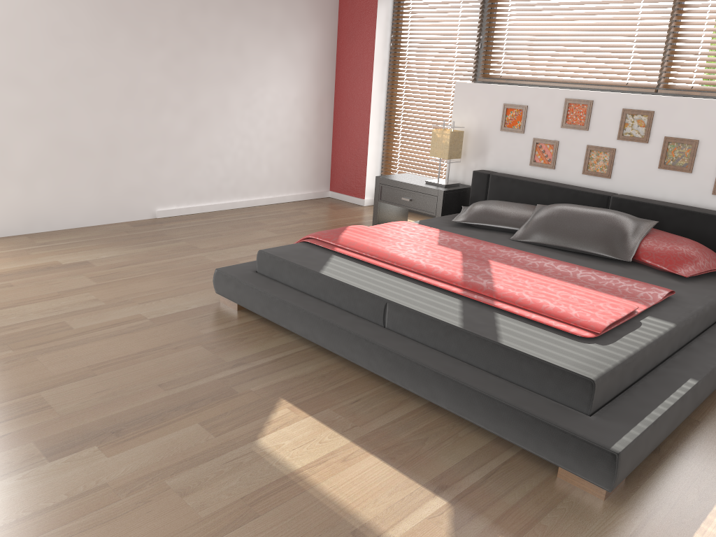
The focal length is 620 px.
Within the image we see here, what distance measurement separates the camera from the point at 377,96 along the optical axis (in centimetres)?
575

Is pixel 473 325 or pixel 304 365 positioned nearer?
pixel 473 325

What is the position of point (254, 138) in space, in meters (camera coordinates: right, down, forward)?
(-0.92, -1.15, 5.49)

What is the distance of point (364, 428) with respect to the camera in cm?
224

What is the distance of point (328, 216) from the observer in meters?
5.46

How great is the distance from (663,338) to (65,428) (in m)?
2.25

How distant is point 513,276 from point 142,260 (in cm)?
234

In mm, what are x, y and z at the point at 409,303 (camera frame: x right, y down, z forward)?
(216, 148, 2602)

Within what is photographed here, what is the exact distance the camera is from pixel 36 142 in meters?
4.24

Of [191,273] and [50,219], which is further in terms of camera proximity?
[50,219]

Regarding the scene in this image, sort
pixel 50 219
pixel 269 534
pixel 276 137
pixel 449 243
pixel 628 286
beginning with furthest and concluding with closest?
pixel 276 137 → pixel 50 219 → pixel 449 243 → pixel 628 286 → pixel 269 534

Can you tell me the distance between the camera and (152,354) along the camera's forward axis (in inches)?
106

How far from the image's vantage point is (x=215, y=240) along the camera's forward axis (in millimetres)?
4496

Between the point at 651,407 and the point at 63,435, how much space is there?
1995mm

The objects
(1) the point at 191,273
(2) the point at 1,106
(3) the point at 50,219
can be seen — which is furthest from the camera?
(3) the point at 50,219

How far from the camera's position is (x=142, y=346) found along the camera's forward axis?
9.05 ft

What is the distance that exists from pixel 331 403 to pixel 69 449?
917 millimetres

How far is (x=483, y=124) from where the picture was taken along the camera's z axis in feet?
15.7

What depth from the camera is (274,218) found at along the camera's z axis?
17.3ft

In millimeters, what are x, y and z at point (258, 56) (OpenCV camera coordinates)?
(-853, -1816, 5305)

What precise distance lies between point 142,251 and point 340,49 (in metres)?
2.91

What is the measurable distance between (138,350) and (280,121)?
3399mm

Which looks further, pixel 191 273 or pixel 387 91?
pixel 387 91
